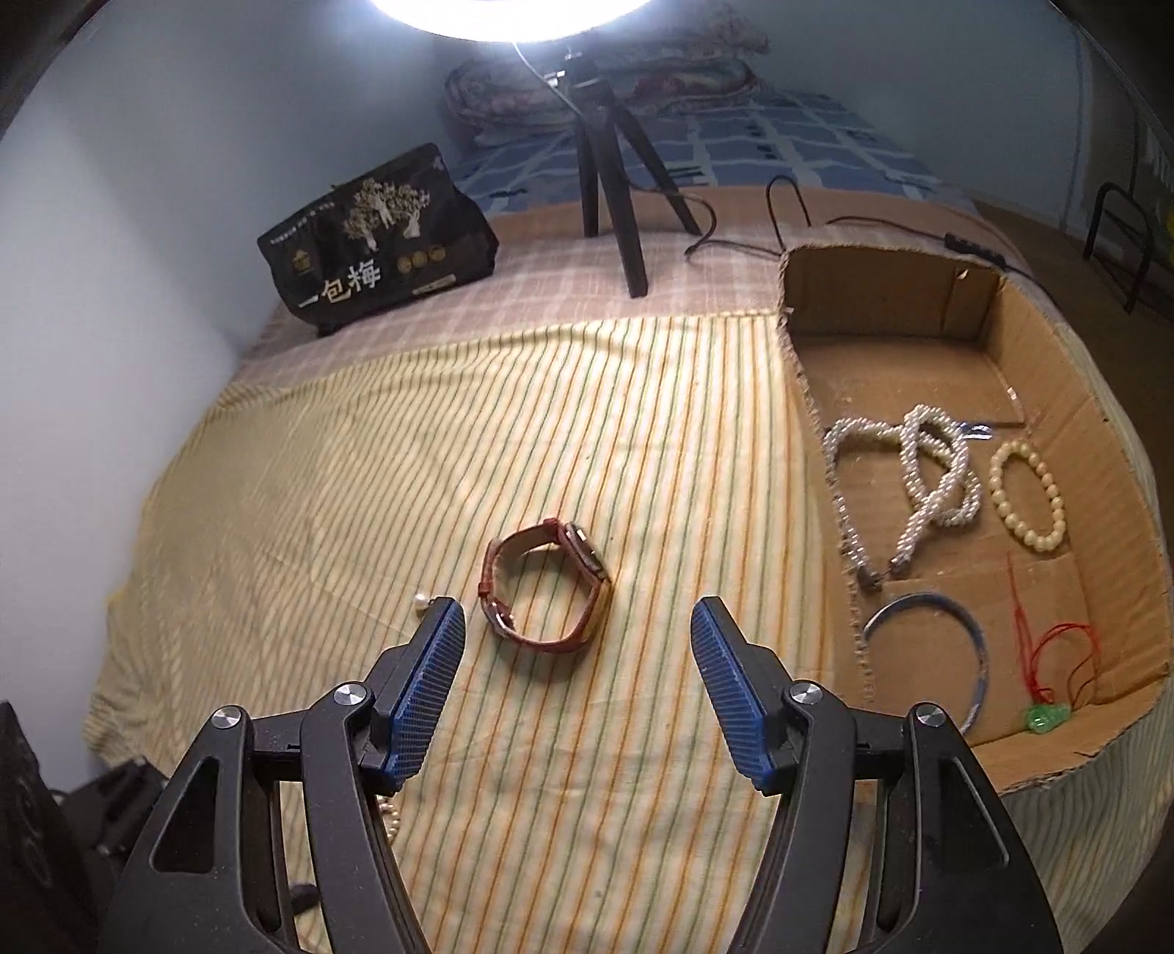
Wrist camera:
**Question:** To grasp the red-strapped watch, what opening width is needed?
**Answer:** About 5.5 centimeters

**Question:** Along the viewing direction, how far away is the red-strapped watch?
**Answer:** About 20.3 centimeters

